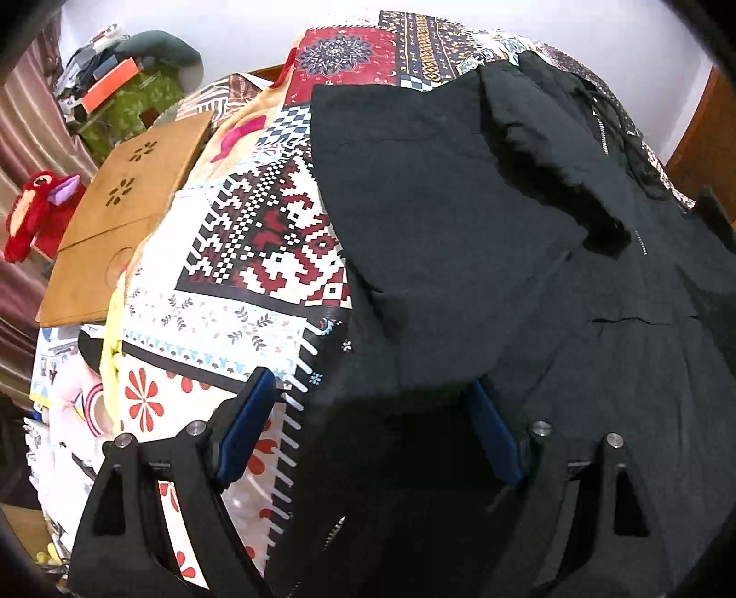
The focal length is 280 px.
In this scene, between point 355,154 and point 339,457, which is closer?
point 339,457

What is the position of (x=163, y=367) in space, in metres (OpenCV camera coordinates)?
(-0.115, 0.040, 0.124)

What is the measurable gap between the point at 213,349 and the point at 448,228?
13.8 cm

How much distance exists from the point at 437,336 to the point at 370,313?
0.110ft

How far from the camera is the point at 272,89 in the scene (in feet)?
1.29

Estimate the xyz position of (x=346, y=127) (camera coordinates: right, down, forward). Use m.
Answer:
(-0.016, -0.117, 0.171)

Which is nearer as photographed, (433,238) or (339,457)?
(339,457)

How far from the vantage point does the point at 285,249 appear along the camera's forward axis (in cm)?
16.2

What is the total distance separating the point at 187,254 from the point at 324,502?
0.516ft

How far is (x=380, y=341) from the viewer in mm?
125

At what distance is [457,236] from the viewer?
14.0 centimetres

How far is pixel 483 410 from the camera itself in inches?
3.51

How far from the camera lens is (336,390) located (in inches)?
5.08

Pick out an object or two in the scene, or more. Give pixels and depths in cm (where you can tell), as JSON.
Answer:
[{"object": "patterned quilt", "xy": [258, 258], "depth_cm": 15.1}, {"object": "large black hooded jacket", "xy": [460, 221], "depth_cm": 14.4}, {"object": "brown wooden board", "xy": [134, 184]}, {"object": "red plush toy", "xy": [37, 207]}]

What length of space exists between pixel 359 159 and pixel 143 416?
0.680 feet

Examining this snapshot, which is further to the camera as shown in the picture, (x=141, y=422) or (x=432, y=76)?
(x=432, y=76)

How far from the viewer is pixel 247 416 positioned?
0.273 ft

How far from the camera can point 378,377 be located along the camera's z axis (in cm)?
12.0
